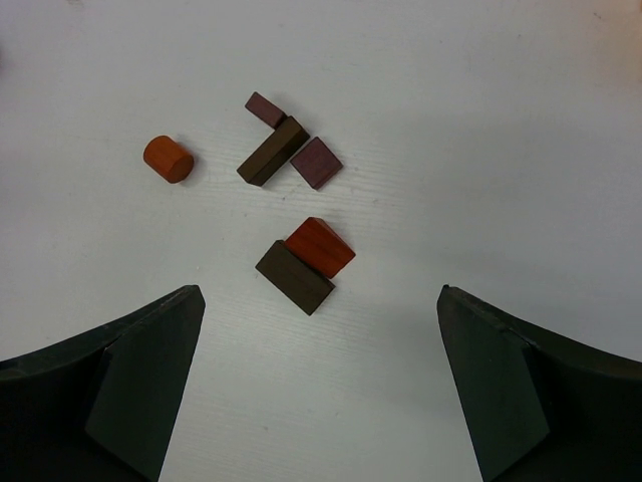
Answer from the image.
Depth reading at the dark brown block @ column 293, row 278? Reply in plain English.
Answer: Looks like 0.311 m.
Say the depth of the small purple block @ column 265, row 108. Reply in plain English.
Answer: It's about 0.296 m away.
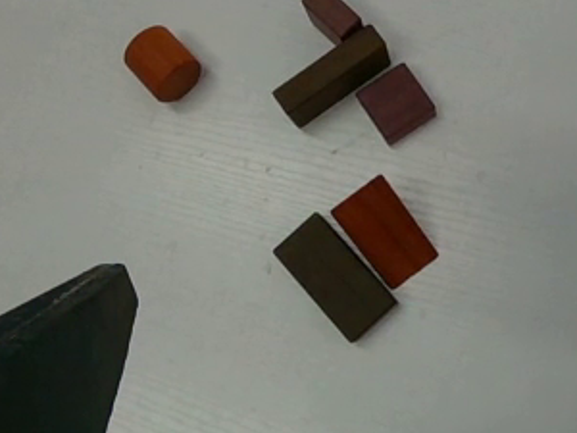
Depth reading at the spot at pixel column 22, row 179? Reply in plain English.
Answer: Looks like 0.424 m.
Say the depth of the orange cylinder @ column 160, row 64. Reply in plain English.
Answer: It's about 0.385 m away.
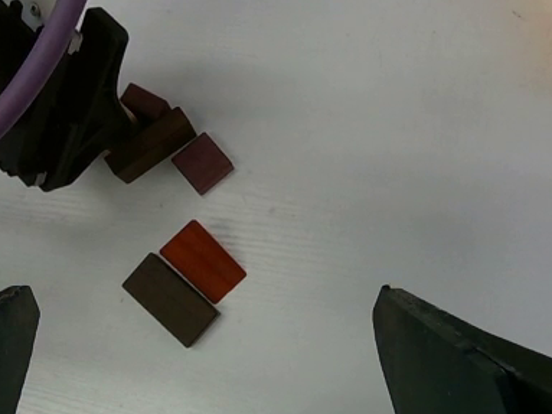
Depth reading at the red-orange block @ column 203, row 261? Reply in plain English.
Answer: Looks like 0.350 m.
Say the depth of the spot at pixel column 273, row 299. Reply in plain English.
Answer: It's about 0.364 m away.
